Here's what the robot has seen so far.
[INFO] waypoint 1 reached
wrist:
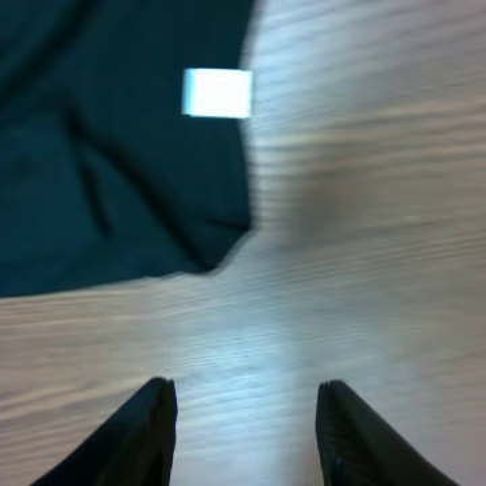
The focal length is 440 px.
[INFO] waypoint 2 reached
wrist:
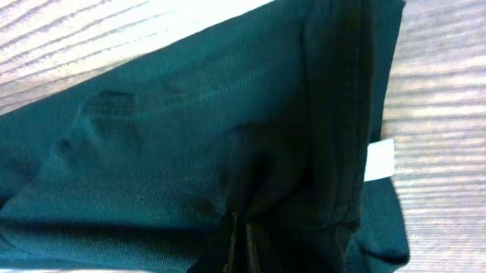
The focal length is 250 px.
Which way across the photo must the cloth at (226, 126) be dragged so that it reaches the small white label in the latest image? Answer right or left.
right
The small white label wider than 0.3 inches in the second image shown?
yes
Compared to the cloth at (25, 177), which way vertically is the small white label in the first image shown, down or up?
up
